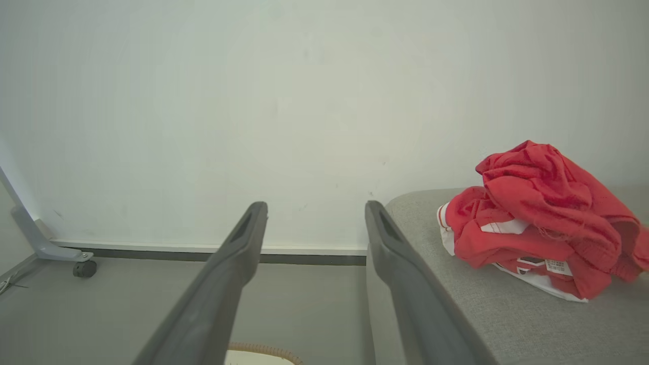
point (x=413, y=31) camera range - 481 mm.
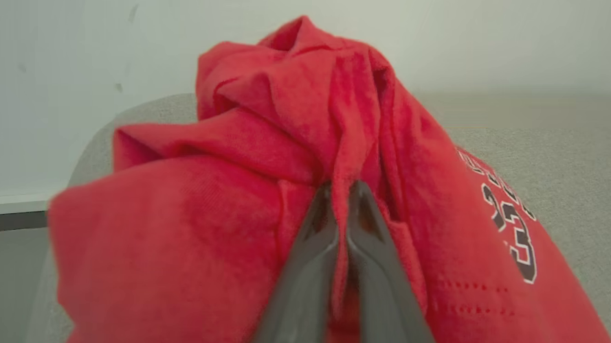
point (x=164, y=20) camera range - 386 mm.
